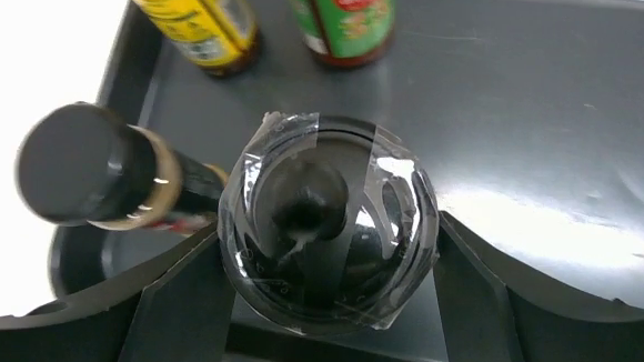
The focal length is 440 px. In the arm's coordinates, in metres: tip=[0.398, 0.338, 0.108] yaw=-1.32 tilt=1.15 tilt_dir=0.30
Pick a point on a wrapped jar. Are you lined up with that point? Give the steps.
Wrapped jar: at (326, 219)
Going straight down, the gripper lands at: (336, 223)
Error right in the image ≈ 0.003 m
Error up in the image ≈ -0.004 m
Image right, in the arm's axes = (cos(yaw), sin(yaw)) = (cos(-1.32), sin(-1.32)) = (0.248, -0.969)
Image up, in the arm's axes = (-sin(yaw), cos(yaw)) = (0.969, 0.248)
Move = error right × image right + error up × image up = 0.003 × (0.248, -0.969) + (-0.004) × (0.969, 0.248) = (-0.003, -0.004) m
New position = tip + move = (0.398, 0.338) + (-0.003, -0.004) = (0.395, 0.334) m
Distance to move = √((-0.003)² + (-0.004)²) = 0.005 m
Lined up (within 0.02 m)? 0.005 < 0.02, so yes
